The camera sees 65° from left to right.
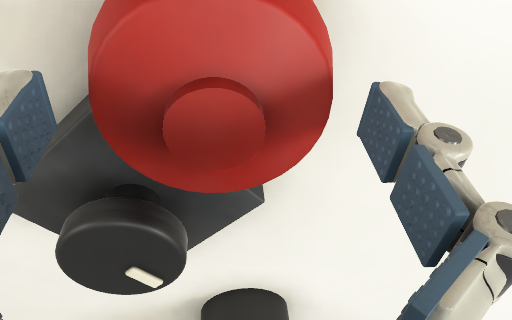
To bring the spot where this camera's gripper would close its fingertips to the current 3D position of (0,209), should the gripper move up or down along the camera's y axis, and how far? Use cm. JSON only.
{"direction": "down", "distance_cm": 3.2}

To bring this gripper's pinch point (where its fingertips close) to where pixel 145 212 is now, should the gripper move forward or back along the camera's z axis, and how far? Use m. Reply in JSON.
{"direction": "forward", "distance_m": 0.070}

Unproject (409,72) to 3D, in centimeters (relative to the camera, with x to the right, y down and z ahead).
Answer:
(9.3, -5.3, 24.2)

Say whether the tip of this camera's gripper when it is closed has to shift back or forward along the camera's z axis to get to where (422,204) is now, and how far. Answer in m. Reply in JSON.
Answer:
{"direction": "back", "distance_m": 0.032}

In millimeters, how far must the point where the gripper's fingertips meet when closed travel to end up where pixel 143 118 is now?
28

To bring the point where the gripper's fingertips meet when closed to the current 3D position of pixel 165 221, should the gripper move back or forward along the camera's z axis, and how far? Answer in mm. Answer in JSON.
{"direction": "forward", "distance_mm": 75}

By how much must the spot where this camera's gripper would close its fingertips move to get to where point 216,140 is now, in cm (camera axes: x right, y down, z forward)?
(0.0, 1.3, 0.5)

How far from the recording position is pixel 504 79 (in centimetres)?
25.1

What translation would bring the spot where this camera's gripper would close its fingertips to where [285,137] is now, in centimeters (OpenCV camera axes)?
(2.6, 1.1, 1.9)

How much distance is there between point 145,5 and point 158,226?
11.9 cm

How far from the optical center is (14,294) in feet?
1.185

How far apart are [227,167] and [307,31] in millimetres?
57

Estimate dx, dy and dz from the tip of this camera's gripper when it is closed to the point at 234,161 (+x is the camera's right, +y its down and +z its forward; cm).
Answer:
(0.6, 2.0, 1.3)

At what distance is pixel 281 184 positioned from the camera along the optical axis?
0.972ft

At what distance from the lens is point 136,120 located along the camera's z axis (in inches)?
5.75

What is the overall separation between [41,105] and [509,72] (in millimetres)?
258

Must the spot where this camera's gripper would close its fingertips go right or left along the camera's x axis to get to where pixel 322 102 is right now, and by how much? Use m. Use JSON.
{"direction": "right", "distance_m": 0.039}

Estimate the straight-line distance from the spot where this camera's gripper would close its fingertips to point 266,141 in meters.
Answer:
0.029

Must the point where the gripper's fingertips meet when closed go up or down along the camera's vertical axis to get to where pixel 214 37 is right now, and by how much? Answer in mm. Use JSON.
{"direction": "up", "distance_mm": 20}

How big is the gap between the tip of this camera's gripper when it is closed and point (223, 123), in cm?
0.8
